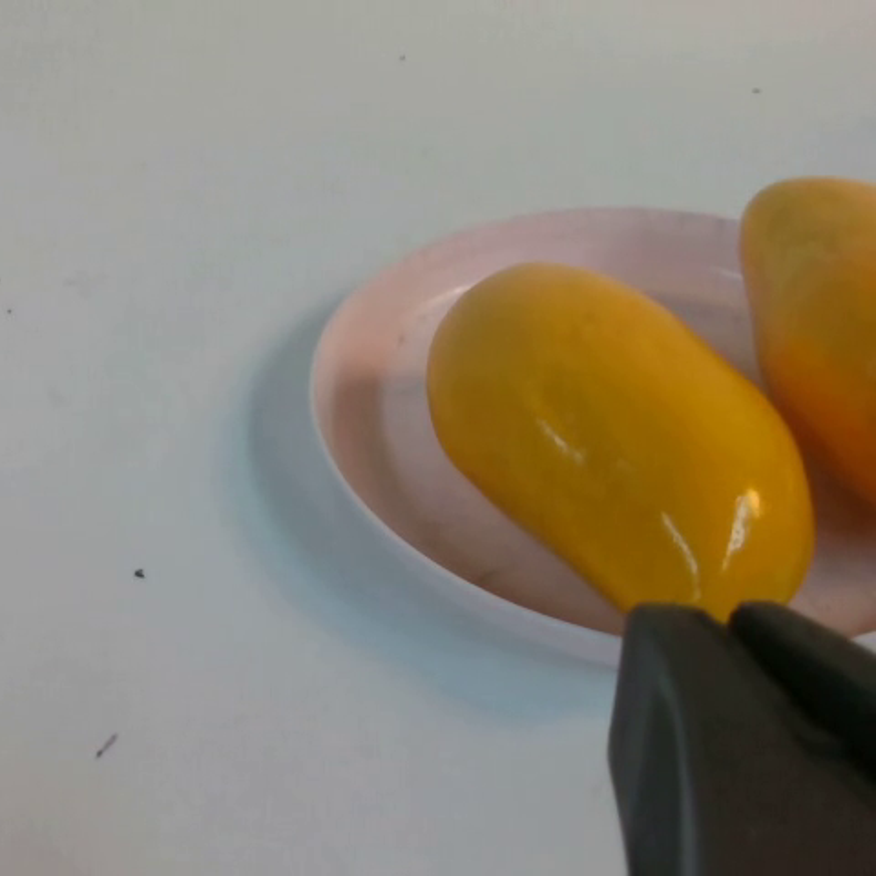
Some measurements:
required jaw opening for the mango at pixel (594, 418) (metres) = 0.06
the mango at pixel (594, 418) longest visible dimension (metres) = 0.11
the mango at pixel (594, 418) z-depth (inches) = 10
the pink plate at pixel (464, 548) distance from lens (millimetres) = 290
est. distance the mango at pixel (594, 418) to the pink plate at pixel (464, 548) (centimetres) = 6
